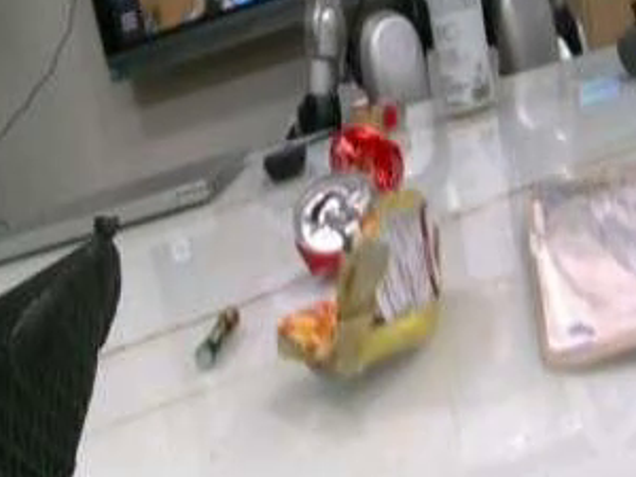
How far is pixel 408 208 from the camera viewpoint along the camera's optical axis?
29.0 cm

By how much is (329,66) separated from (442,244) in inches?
26.72

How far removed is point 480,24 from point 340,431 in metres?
0.532

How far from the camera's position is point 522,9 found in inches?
42.06

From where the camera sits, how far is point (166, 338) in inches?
16.71

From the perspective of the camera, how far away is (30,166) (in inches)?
107.09

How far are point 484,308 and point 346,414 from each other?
0.087m

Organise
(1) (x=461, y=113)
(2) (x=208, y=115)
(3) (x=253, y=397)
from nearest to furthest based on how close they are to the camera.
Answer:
(3) (x=253, y=397)
(1) (x=461, y=113)
(2) (x=208, y=115)

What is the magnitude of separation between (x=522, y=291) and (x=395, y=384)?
82mm

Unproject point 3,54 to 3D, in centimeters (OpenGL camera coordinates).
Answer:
(-119.6, 52.5, -263.2)

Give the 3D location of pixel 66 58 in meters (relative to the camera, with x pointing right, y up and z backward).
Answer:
(-0.954, 0.512, -2.628)

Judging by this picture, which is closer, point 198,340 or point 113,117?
point 198,340

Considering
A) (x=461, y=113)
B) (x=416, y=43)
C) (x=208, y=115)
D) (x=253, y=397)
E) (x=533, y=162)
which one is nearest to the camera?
(x=253, y=397)

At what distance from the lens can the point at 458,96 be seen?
28.68 inches

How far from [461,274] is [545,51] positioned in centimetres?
79.5

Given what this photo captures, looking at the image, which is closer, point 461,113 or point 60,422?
point 60,422

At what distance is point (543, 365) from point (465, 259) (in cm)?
12.4

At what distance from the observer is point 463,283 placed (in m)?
0.361

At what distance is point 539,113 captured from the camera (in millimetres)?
650

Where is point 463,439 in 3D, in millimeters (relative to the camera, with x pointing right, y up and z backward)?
(52, -54, -243)

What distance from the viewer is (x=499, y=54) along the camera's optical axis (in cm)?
109.2

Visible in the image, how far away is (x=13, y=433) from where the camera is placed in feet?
0.282

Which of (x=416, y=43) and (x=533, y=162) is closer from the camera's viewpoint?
(x=533, y=162)
